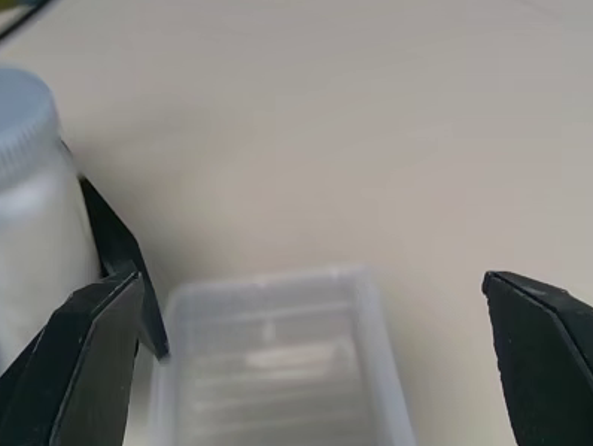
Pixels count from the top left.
<question>Is the spot at pixel (x=64, y=378) more than 40 millimeters from where the picture was taken?</question>
<answer>Yes</answer>
<question>The spot at pixel (x=434, y=82) — depth? Give it in millimetres.</question>
<answer>493 millimeters</answer>
<question>I want to know how far the spot at pixel (x=458, y=164) is from the camera. Give it in millimetres.</question>
<answer>407 millimeters</answer>
<question>how far away is the spot at pixel (x=477, y=269) from the camera in this shot
Give it in millimetres.</question>
<answer>333 millimeters</answer>
